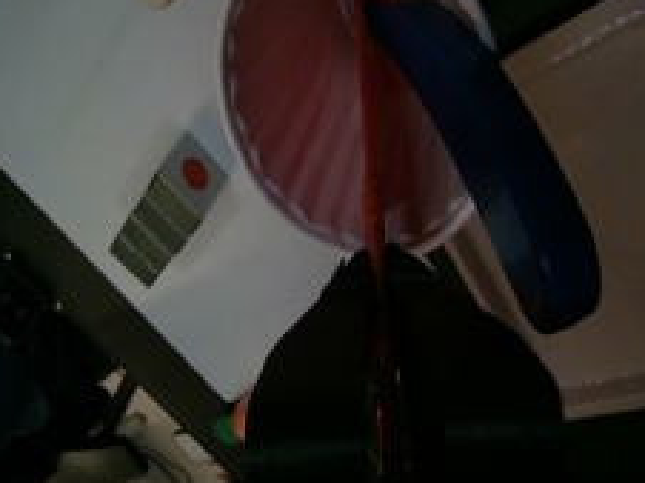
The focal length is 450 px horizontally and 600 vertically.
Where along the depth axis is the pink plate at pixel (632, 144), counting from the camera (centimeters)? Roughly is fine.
Close to 25cm.
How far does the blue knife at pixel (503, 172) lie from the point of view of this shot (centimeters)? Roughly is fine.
It's roughly 12cm from the lens.
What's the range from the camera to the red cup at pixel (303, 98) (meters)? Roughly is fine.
Somewhere near 0.21m.
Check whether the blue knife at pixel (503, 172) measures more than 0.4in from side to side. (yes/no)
yes
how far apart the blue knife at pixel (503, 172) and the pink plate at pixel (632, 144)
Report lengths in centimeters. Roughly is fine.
~18cm
